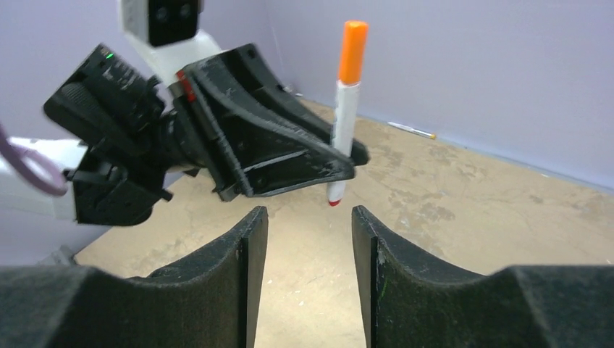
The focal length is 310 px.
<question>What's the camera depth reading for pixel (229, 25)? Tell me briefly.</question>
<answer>The camera is separated from pixel (229, 25) by 31.5 inches.</answer>
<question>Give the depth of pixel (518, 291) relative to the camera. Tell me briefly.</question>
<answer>The distance between the lens and pixel (518, 291) is 1.3 inches.</answer>
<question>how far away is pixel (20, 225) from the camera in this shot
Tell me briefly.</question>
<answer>In camera coordinates, pixel (20, 225) has a depth of 24.5 inches.</answer>
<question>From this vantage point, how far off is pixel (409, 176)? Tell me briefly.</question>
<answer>The depth at pixel (409, 176) is 25.9 inches.</answer>
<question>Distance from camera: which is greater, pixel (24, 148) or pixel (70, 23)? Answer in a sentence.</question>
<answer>Of the two, pixel (24, 148) and pixel (70, 23), the farther is pixel (70, 23).</answer>
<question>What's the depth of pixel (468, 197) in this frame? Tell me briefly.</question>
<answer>From the lens, pixel (468, 197) is about 23.2 inches away.</answer>
